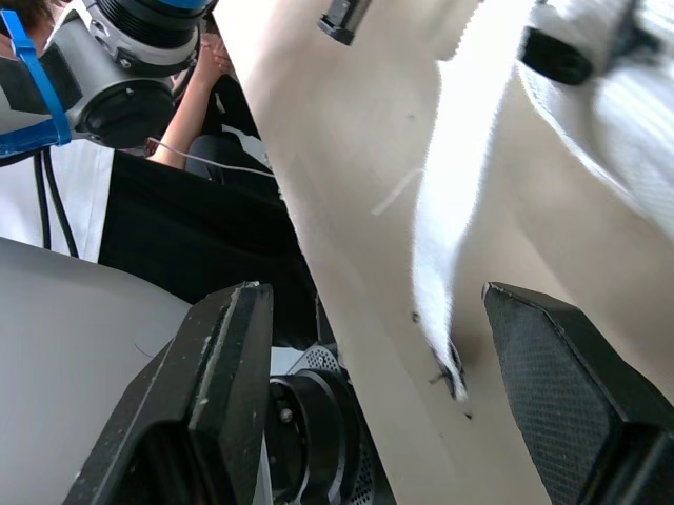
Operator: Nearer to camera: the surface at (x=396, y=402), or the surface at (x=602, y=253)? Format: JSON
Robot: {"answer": "surface at (x=602, y=253)"}
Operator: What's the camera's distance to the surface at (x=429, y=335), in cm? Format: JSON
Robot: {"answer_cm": 13.2}
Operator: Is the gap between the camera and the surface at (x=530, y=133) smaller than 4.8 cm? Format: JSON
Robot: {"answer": false}
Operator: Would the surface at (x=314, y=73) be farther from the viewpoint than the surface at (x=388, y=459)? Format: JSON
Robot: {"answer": true}
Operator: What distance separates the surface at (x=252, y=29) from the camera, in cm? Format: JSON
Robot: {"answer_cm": 33.6}
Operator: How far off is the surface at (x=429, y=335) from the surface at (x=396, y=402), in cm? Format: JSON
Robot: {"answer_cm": 2.7}
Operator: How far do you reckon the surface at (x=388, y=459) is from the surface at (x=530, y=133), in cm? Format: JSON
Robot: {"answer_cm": 11.4}
